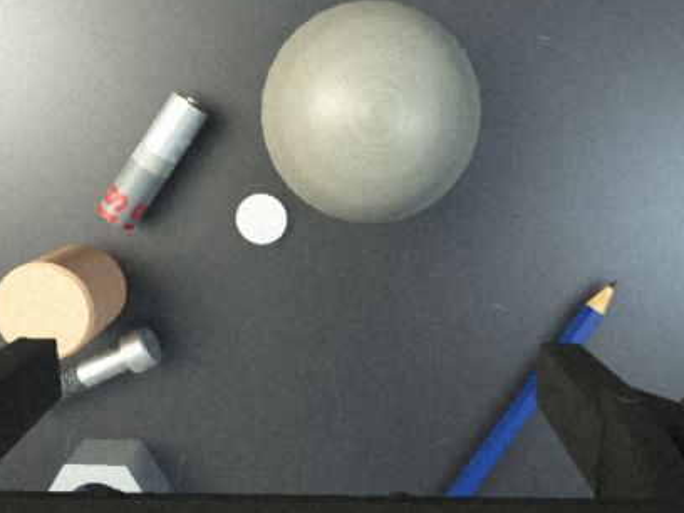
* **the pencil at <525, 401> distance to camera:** 25.0 centimetres
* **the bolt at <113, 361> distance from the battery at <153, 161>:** 7.5 centimetres
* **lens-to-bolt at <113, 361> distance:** 24.2 centimetres
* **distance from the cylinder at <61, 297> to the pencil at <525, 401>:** 16.8 centimetres
